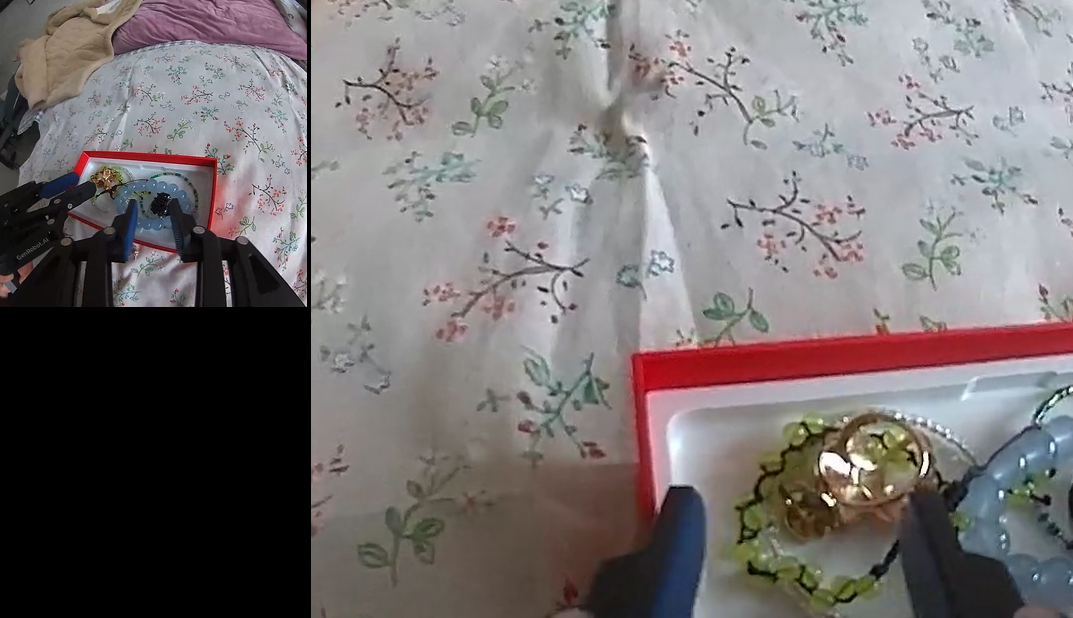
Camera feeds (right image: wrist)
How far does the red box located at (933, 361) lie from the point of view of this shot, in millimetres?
163
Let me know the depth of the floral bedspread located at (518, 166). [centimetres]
25.6
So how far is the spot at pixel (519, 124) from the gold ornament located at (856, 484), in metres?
0.223
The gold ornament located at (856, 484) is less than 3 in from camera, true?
No.
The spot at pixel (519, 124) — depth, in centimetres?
28.0
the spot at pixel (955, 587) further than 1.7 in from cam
Yes.
